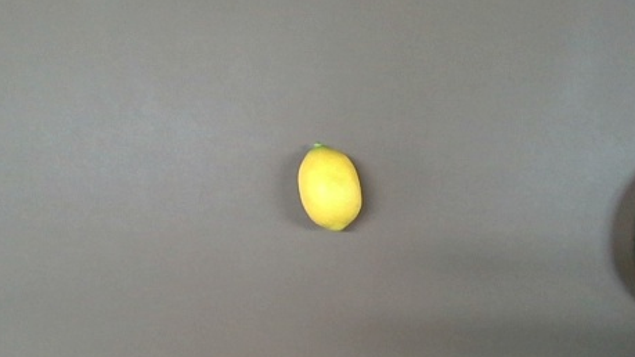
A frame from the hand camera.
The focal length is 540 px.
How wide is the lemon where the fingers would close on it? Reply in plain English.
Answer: Around 0.060 m across.
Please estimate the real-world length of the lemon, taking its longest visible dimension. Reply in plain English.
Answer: Approximately 0.088 m.
